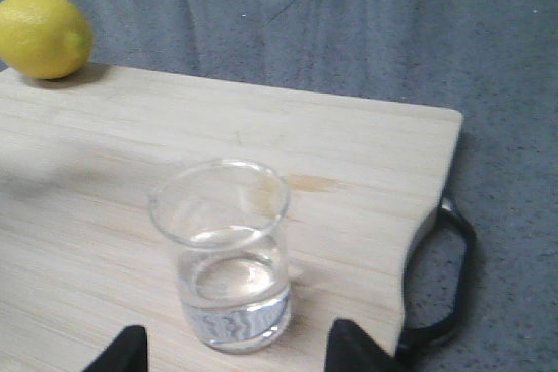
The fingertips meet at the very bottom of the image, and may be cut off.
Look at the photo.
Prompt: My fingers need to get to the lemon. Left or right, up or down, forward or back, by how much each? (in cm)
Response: 14 cm to the left, 7 cm up, 29 cm forward

